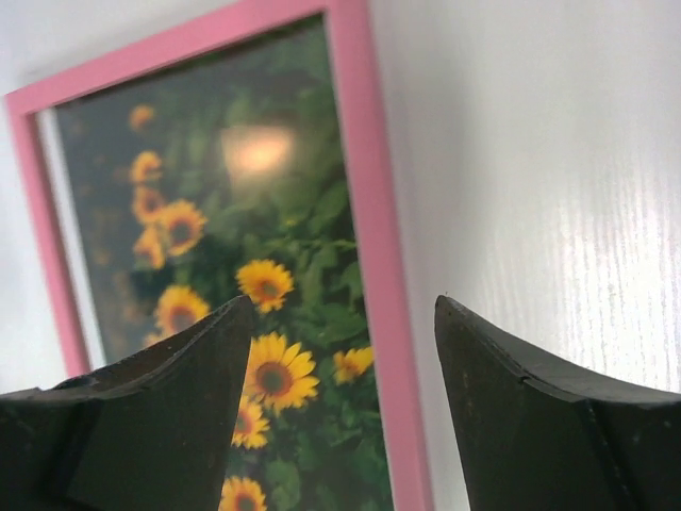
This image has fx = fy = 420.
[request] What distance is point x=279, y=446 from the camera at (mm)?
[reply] 327 millimeters
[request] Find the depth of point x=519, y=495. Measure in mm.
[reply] 79 millimeters
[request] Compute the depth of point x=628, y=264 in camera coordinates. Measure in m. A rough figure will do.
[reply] 0.22 meters
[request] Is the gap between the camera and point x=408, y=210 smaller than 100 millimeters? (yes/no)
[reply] no
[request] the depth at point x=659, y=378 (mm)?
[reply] 221 millimeters
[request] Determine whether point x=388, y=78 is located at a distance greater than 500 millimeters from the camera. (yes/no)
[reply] no
